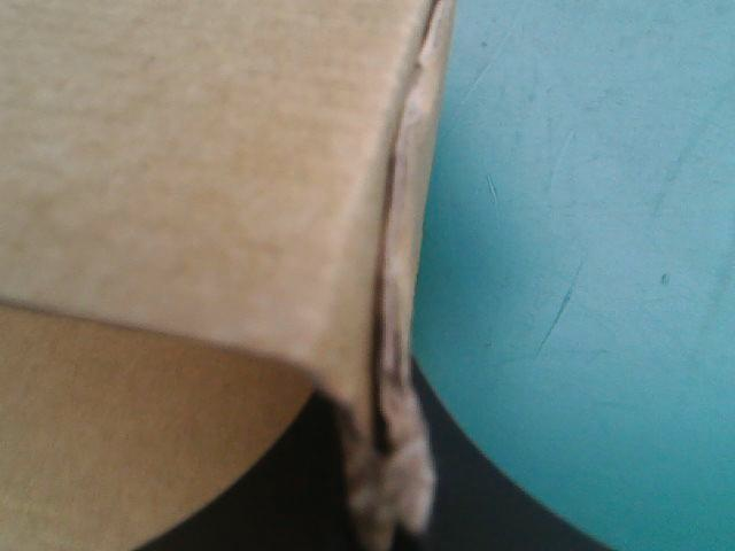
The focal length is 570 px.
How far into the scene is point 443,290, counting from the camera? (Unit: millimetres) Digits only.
237

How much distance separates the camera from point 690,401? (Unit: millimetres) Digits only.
228

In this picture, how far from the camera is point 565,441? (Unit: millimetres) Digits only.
237

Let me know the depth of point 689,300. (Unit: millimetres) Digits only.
224

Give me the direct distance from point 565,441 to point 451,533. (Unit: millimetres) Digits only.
195

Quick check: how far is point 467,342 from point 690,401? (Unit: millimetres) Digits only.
90

